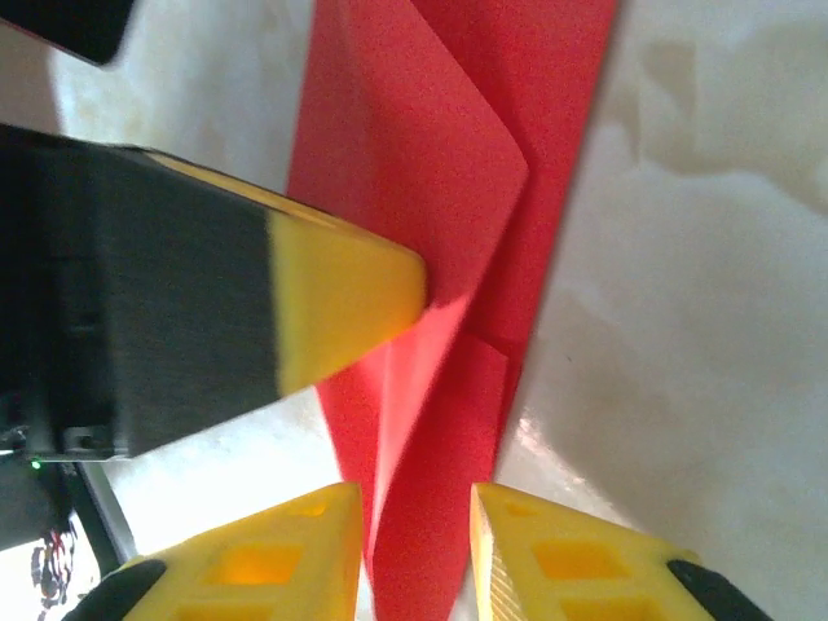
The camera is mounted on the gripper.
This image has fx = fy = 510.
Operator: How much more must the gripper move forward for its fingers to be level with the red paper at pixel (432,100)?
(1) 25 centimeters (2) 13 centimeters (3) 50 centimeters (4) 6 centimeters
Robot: (4) 6 centimeters
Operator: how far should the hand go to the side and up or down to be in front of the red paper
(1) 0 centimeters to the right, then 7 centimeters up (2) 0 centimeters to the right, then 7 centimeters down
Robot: (1) 0 centimeters to the right, then 7 centimeters up
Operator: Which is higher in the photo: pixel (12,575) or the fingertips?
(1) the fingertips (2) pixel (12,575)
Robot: (1) the fingertips
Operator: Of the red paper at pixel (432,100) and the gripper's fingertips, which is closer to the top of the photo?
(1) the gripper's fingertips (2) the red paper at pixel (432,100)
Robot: (2) the red paper at pixel (432,100)
